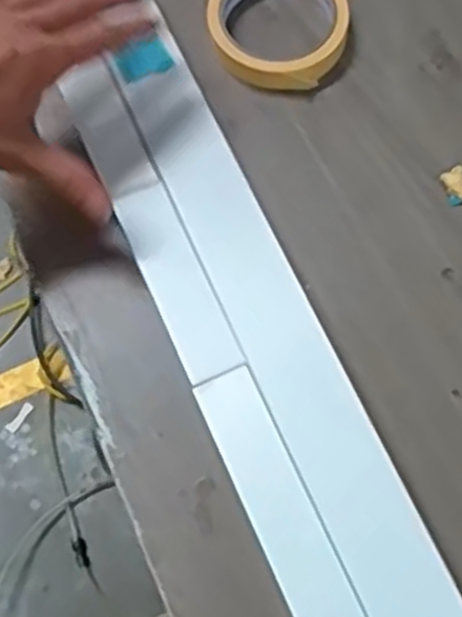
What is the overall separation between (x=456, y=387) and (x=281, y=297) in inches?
4.62

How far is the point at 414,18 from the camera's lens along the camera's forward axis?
0.575 metres

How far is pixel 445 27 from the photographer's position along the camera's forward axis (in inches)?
22.52

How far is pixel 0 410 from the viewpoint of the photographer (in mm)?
1445

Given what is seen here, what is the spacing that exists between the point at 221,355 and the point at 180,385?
0.120 feet

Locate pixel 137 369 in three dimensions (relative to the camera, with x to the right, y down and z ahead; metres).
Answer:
(-0.056, 0.037, 0.507)

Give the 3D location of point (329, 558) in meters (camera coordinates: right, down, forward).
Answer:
(0.054, 0.137, 0.453)

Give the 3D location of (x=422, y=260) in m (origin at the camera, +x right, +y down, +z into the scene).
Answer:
(0.121, -0.031, 0.515)

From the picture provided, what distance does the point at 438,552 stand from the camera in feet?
1.462

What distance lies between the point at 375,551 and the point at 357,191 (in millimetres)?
223

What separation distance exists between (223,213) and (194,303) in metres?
0.062

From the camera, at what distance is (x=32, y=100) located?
0.465 metres

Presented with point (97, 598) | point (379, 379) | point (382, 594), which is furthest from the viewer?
point (97, 598)

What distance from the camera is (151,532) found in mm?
470

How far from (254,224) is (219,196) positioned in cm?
2.8

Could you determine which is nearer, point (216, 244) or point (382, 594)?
point (382, 594)

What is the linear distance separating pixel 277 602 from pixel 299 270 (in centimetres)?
19.3

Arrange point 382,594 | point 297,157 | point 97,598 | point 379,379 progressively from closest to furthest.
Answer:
point 382,594
point 379,379
point 297,157
point 97,598

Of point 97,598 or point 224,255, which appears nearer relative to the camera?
point 224,255

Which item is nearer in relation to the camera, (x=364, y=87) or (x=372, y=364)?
(x=372, y=364)

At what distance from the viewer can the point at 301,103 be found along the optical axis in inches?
22.08

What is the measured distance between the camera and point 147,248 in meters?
0.507

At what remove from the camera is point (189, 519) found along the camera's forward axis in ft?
1.545
